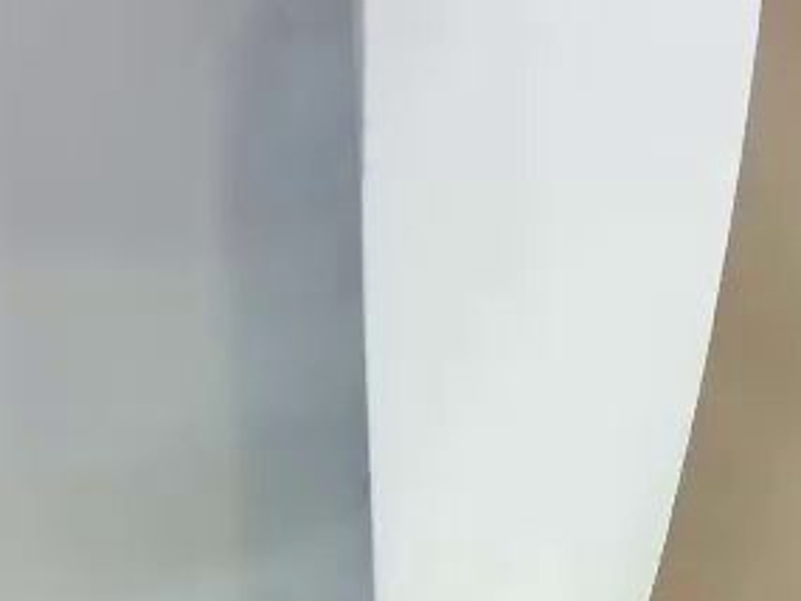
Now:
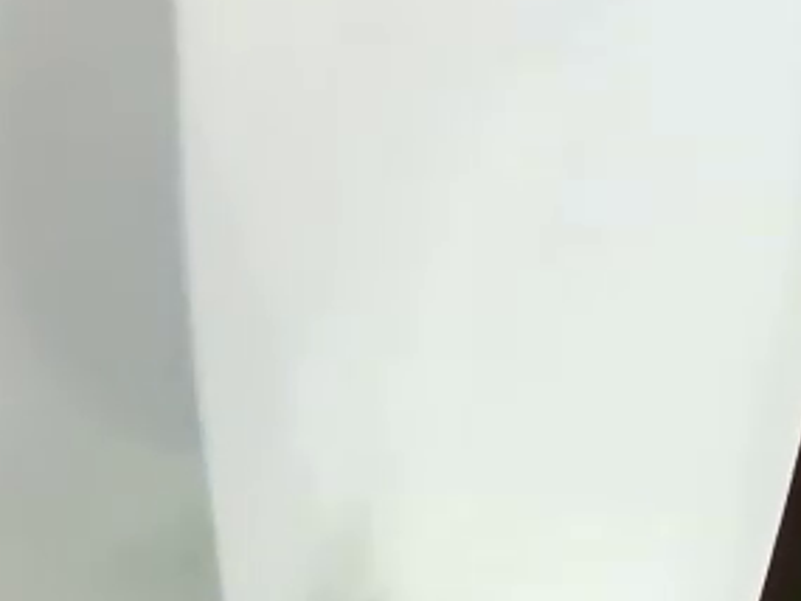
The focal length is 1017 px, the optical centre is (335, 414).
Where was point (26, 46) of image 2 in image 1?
out of view
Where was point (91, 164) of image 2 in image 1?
out of view
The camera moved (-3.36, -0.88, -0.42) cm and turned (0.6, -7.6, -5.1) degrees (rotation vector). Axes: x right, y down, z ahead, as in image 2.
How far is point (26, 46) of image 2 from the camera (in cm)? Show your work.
In image 1: out of view, so can't triangulate
Depth ≈ 13.2 cm
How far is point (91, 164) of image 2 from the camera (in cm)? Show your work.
In image 1: out of view, so can't triangulate
Depth ≈ 14.3 cm
